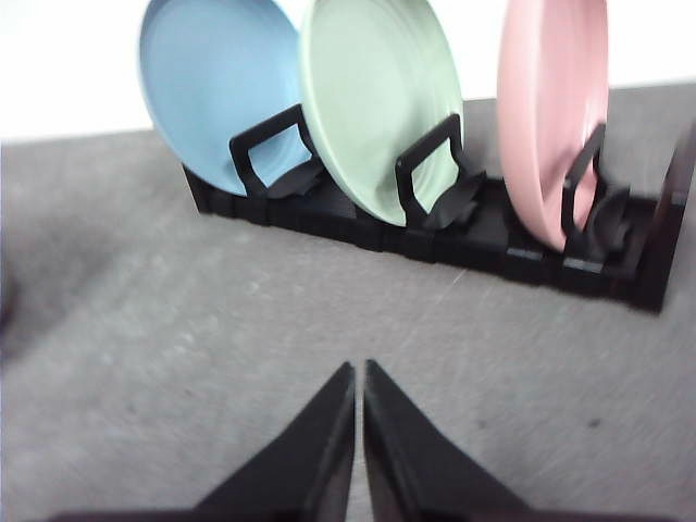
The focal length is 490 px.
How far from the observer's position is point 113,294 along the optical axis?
1.280 feet

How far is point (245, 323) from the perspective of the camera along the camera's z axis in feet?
1.108

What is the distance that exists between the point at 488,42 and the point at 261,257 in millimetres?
447

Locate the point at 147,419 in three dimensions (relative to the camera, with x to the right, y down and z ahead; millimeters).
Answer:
(-117, 89, 275)

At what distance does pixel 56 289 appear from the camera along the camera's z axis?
16.06 inches

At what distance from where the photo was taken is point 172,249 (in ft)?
1.438

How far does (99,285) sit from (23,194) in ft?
0.982

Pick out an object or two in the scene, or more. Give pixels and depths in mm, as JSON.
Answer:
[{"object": "black rack", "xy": [435, 234], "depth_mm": 362}, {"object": "pink plate", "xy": [549, 109], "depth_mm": 354}, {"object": "blue plate", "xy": [212, 92], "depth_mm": 457}, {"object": "green plate", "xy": [375, 103], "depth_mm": 389}]

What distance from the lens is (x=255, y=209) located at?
1.480ft

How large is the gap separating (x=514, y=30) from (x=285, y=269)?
233mm

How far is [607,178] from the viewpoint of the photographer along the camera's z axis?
0.375 metres

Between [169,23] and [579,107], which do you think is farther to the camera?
[169,23]

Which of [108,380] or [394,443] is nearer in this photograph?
[394,443]

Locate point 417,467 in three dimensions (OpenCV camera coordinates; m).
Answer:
(0.009, 0.032, 0.077)

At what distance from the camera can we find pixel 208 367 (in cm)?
30.5

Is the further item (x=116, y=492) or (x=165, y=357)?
(x=165, y=357)

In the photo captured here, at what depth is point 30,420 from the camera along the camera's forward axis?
28.6 centimetres

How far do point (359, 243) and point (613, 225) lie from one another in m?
0.187
